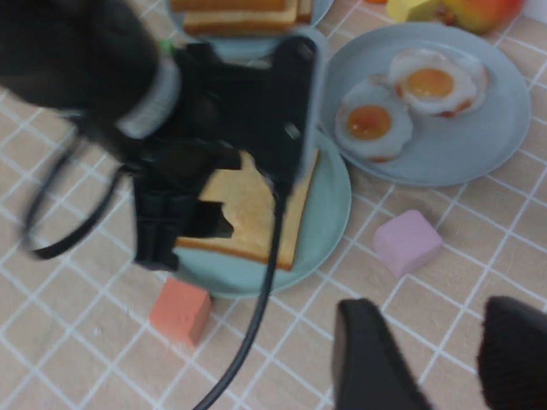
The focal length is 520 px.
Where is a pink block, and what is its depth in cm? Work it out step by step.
Location: (405, 240)
Edges: (380, 258), (432, 227)
Span in pixels = sqrt((432 - 380)**2 + (258 - 227)**2) = 61 px
True span ~ 4.7 cm
Depth = focal length * true span / span in pixels = 520 * 4.7 / 61 = 40.1 cm
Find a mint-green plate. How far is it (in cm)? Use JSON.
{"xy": [323, 227], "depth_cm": 44.4}
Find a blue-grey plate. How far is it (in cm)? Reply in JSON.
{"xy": [443, 162], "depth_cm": 46.1}
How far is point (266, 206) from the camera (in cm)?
44.4
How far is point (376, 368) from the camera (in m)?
0.089
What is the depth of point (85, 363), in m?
0.417
